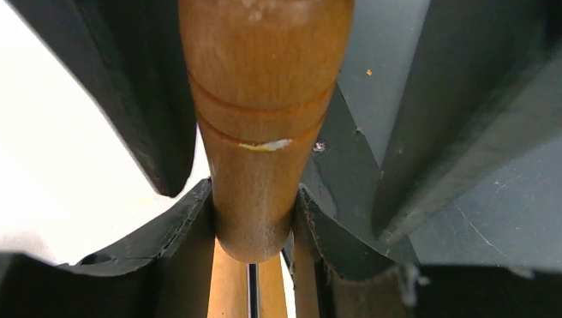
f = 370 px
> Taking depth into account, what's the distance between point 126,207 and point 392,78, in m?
0.319 m
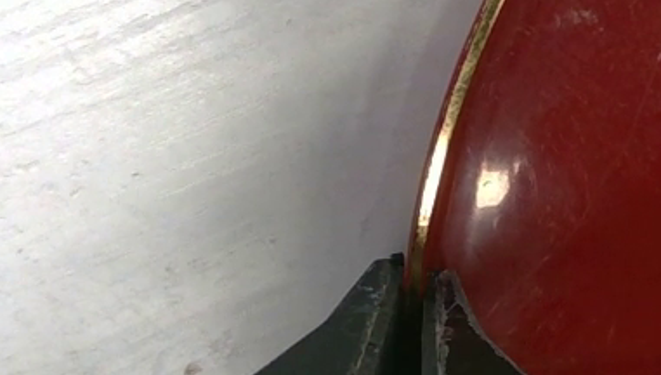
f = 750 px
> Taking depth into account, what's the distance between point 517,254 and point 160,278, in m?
0.071 m
